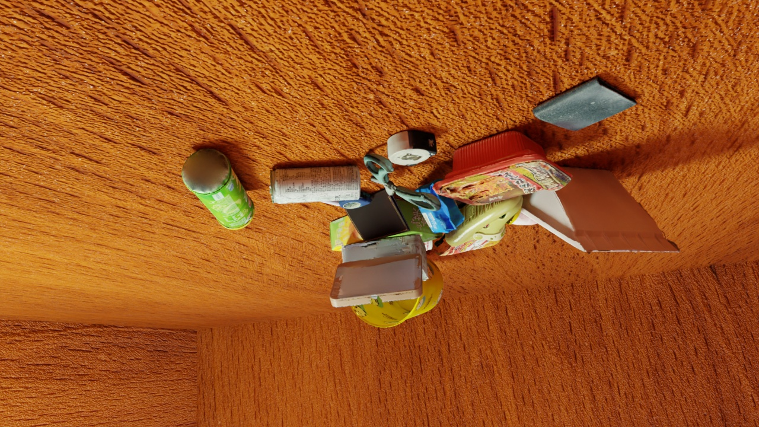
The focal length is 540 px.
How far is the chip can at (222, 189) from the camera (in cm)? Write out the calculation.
Edges: (190, 155), (250, 221)
Actual size across the line of sight ≈ 14.5 cm
Apparent size = √((250 − 190)² + (221 − 155)²) = 89 px
Depth = focal length × actual size ÷ apparent size = 540 × 14.5 ÷ 89 = 88.0 cm
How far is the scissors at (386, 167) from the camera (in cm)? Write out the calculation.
Edges: (365, 154), (437, 210)
Actual size across the line of sight ≈ 15.2 cm
Apparent size = √((437 − 365)² + (210 − 154)²) = 91 px
Depth = focal length × actual size ÷ apparent size = 540 × 15.2 ÷ 91 = 90.2 cm
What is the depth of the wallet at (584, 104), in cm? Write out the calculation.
Edges: (533, 112), (635, 102)
Actual size across the line of sight ≈ 14.3 cm
Apparent size = √((635 − 533)² + (112 − 102)²) = 102 px
Depth = focal length × actual size ÷ apparent size = 540 × 14.3 ÷ 102 = 75.7 cm
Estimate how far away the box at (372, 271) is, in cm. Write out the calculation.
Edges: (333, 281), (428, 270)
Actual size across the line of sight ≈ 20.0 cm
Apparent size = √((428 − 333)² + (281 − 270)²) = 96 px
Depth = focal length × actual size ÷ apparent size = 540 × 20.0 ÷ 96 = 112.5 cm
